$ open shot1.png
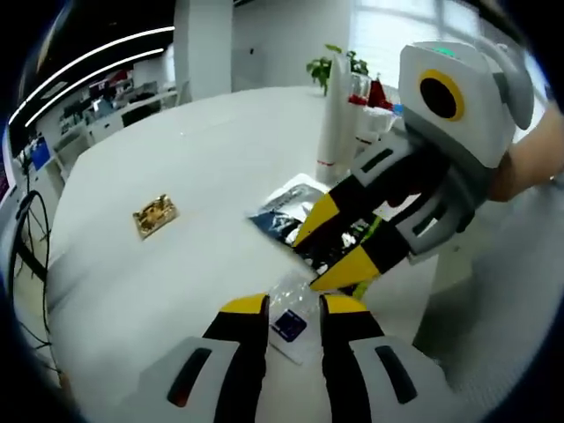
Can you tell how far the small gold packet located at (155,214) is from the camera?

Around 21.5 centimeters.

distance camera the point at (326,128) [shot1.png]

Around 22.6 centimeters.

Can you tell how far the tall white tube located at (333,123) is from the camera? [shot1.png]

Around 21.8 centimeters.

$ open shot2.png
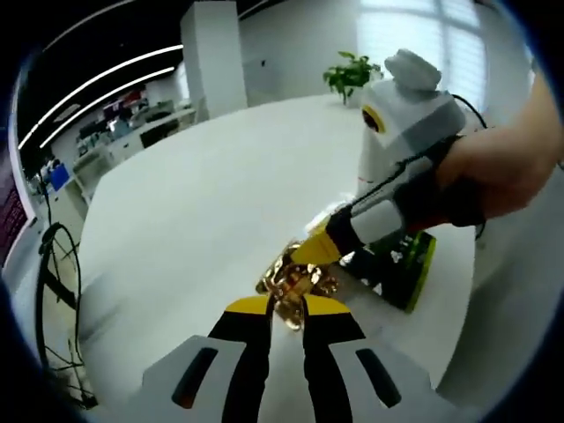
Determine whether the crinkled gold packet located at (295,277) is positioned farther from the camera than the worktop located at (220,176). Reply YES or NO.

NO.

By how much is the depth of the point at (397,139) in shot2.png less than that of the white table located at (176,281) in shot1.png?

4.9 centimeters.

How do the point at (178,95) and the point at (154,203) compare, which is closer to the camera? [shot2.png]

The point at (154,203).

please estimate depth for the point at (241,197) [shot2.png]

Around 30.2 centimeters.

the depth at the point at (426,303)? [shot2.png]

Around 13.5 centimeters.

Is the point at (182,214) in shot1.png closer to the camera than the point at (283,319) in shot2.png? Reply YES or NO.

NO.

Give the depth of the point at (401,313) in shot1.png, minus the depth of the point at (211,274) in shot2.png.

-5.6 centimeters.

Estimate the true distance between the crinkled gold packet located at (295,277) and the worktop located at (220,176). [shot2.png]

Around 28.3 centimeters.

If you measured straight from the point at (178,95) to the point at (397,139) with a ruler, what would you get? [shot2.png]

Around 593.3 centimeters.

